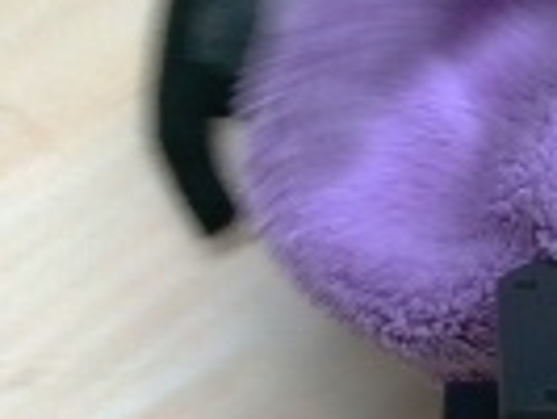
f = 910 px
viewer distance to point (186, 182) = 19.2 cm
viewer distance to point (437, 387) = 16.3 cm
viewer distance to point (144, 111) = 20.6 cm
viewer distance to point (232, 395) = 16.8 cm
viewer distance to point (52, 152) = 20.1 cm
